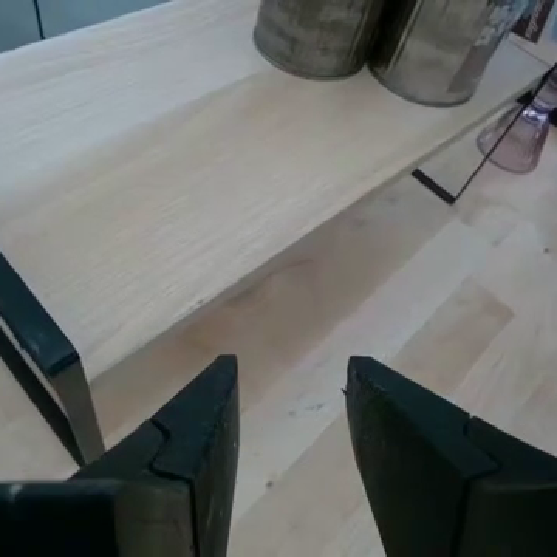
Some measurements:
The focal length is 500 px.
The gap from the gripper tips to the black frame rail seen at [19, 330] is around 0.10 m.
